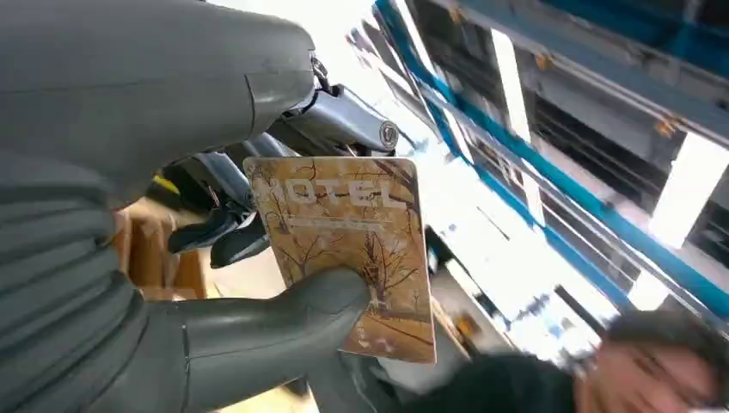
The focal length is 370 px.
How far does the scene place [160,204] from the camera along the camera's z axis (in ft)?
1.808

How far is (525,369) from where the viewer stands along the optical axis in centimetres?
60.5

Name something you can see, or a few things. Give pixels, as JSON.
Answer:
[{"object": "hotel card", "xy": [348, 245]}]

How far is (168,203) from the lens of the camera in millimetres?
566
